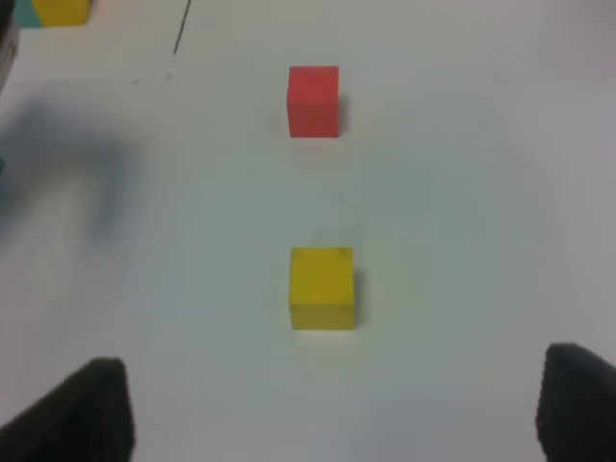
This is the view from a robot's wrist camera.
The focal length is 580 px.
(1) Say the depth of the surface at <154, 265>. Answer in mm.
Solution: 412 mm or so.
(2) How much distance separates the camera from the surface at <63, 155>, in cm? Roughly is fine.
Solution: Approximately 48 cm.
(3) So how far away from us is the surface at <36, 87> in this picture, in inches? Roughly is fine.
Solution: 21 in, roughly.
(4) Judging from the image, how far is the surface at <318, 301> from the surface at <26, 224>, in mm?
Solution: Just about 236 mm.
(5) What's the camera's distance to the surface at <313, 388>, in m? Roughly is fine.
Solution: Depth: 0.36 m.
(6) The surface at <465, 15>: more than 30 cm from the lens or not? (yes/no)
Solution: Yes.
